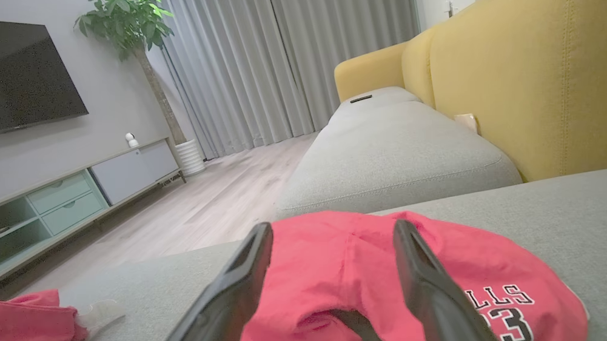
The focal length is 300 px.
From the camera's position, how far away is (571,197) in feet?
1.040

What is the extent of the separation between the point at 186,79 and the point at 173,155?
4.320ft

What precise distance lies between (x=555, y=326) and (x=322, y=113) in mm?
3801

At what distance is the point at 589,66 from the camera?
43.6cm

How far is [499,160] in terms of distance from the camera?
0.599m

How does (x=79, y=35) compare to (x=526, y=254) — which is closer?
(x=526, y=254)

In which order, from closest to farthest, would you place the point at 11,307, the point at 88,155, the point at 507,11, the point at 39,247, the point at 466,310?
the point at 466,310
the point at 11,307
the point at 507,11
the point at 39,247
the point at 88,155

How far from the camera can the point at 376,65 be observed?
2710 millimetres

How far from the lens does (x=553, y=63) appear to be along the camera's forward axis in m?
0.473

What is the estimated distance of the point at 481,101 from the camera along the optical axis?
805mm

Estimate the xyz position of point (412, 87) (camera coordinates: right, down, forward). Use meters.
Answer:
(0.753, -0.570, 2.081)

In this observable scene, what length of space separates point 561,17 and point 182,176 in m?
3.256

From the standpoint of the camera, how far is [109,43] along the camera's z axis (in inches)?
127.01

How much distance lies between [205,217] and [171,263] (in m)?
1.466

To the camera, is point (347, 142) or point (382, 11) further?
point (382, 11)

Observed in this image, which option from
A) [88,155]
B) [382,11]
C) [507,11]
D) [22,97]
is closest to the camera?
[507,11]

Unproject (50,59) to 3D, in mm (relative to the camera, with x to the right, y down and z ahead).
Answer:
(-1937, -851, 2497)

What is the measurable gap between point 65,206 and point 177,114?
208.1 centimetres

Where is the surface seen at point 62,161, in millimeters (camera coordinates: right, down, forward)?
(-1854, -64, 2443)

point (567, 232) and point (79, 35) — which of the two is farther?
point (79, 35)

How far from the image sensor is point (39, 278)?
1.782 meters

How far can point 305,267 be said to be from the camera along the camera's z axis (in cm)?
24.3

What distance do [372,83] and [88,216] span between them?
8.122ft
